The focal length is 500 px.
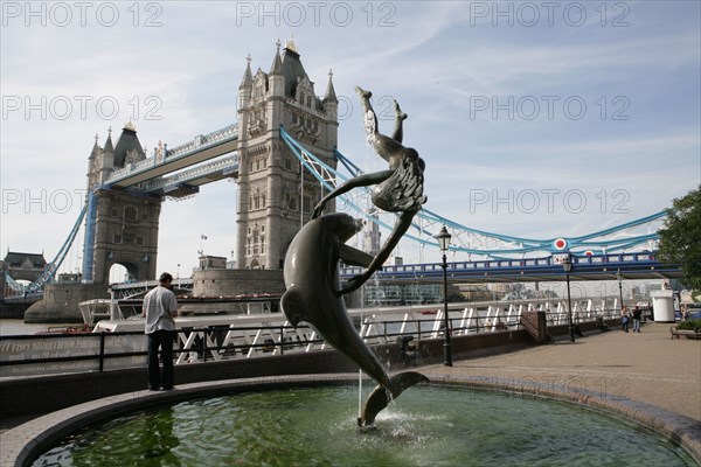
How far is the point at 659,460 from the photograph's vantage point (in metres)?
3.96

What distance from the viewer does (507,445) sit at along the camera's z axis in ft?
14.5

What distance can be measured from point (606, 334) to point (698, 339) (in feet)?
14.3

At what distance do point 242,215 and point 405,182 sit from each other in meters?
53.3

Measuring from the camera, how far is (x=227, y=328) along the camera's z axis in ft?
27.8

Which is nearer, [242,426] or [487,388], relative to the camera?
[242,426]

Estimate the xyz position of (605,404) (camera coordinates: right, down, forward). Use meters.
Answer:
(2.73, 1.83, 5.36)

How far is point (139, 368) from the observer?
7133mm

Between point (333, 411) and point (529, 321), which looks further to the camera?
point (529, 321)

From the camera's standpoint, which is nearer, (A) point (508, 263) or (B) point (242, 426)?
(B) point (242, 426)

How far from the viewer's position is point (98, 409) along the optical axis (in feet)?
16.3

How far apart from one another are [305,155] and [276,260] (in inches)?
507

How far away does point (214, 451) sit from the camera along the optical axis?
4.25 m

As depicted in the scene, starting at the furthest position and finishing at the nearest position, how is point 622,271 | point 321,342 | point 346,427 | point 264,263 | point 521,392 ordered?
1. point 264,263
2. point 622,271
3. point 321,342
4. point 521,392
5. point 346,427

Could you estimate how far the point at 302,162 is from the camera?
55.0 meters

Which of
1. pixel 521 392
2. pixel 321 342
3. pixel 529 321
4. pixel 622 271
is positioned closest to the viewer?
pixel 521 392

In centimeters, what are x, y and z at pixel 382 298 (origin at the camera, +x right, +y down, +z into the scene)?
(354, 714, 5509)

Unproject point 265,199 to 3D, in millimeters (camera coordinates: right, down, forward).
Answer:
(-9203, -3745, 54375)

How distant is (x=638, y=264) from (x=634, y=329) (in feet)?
69.3

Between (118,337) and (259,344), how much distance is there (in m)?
2.37

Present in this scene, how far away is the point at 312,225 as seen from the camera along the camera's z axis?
464 cm

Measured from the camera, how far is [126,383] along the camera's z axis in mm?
6984

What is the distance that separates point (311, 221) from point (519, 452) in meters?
2.70
